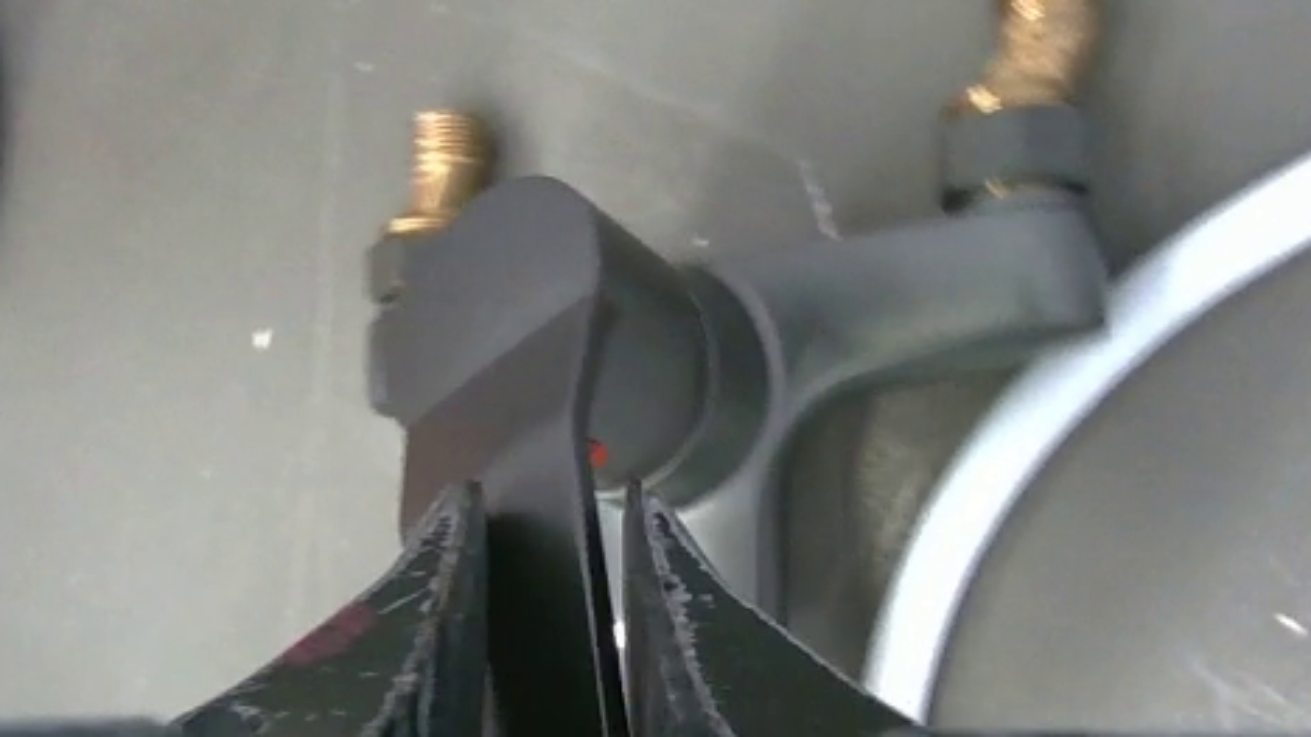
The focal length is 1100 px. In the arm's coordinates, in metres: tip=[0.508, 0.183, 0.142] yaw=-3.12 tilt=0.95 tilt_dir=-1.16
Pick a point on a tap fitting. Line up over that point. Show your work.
Tap fitting: pixel (822, 315)
Where the gripper would land: (709, 475)
Error right in the picture ~ 0.018 m
Error up in the picture ~ 0.029 m
Picture right, in the arm's axes = (cos(yaw), sin(yaw)) = (cos(-3.12), sin(-3.12)) = (-1.000, -0.022)
Picture up, in the arm's axes = (-sin(yaw), cos(yaw)) = (0.022, -1.000)
Move = error right * picture right + error up * picture up = 0.018 * (-1.000, -0.022) + 0.029 * (0.022, -1.000) = (-0.017, -0.029) m
New position = tip + move = (0.508, 0.183) + (-0.017, -0.029) = (0.491, 0.154) m
Length of the move = sqrt((-0.017)**2 + (-0.029)**2) = 0.034 m
Already lined up (within 0.02 m)? 0.034 >= 0.02, so no
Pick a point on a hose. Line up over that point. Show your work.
Hose: pixel (1116, 315)
Where the gripper would land: (709, 475)
Error right in the picture ~ 0.064 m
Error up in the picture ~ 0.030 m
Picture right, in the arm's axes = (cos(yaw), sin(yaw)) = (cos(-3.12), sin(-3.12)) = (-1.000, -0.022)
Picture up, in the arm's axes = (-sin(yaw), cos(yaw)) = (0.022, -1.000)
Move = error right * picture right + error up * picture up = 0.064 * (-1.000, -0.022) + 0.030 * (0.022, -1.000) = (-0.063, -0.031) m
New position = tip + move = (0.508, 0.183) + (-0.063, -0.031) = (0.445, 0.152) m
Length of the move = sqrt((-0.063)**2 + (-0.031)**2) = 0.070 m
Already lined up (within 0.02 m)? 0.070 >= 0.02, so no
